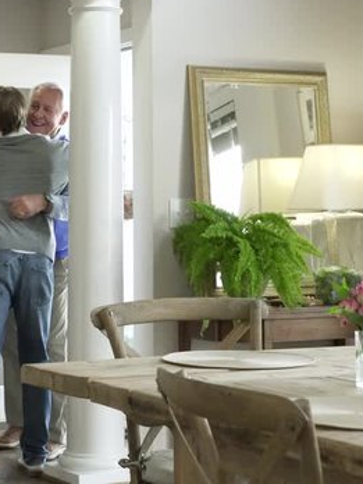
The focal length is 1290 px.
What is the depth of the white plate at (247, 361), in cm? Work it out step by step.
Endpoints: (161, 360), (314, 360)
Physical size ~ 35.5 cm
Size in the image = 314 - 161 = 153 px
Depth = focal length * physical size / size in the image = 1290 * 35.5 / 153 = 299.3 cm
